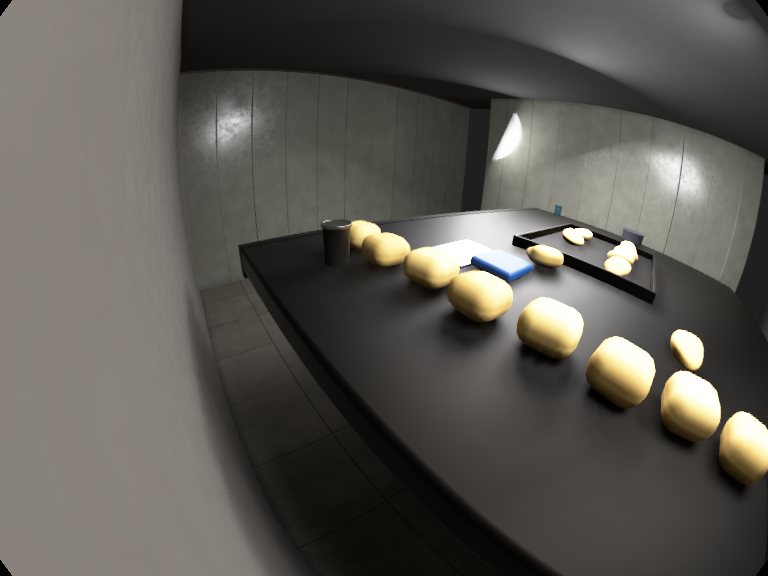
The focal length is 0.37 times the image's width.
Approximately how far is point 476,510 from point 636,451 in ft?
0.971

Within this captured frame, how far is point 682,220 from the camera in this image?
1.400 metres

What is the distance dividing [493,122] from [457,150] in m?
0.916

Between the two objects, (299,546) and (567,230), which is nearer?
(299,546)

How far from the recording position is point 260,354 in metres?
1.599

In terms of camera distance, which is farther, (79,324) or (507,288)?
(507,288)

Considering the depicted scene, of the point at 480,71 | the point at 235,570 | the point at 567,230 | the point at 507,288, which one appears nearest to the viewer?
the point at 235,570

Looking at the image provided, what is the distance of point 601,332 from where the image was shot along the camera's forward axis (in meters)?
0.574

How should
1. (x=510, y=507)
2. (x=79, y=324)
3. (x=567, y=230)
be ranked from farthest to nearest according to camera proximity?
(x=567, y=230)
(x=510, y=507)
(x=79, y=324)

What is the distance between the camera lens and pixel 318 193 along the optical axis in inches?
104.94

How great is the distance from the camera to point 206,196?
2006 mm

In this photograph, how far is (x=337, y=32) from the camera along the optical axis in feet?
3.995

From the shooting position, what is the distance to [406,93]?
2741 mm

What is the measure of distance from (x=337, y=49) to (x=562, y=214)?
2.508 m

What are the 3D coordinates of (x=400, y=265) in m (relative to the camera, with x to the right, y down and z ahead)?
(0.052, -0.071, 0.895)

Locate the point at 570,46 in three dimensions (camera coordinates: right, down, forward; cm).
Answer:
(103.7, -134.3, 91.5)

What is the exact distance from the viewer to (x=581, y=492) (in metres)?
0.238

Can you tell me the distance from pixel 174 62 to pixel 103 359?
1468 mm

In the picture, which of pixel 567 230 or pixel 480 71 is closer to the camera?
pixel 567 230

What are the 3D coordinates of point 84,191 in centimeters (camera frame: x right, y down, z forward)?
(-23.8, -7.7, 12.4)

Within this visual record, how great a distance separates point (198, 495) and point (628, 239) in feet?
9.042

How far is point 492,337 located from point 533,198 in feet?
8.796

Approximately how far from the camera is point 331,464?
1007mm
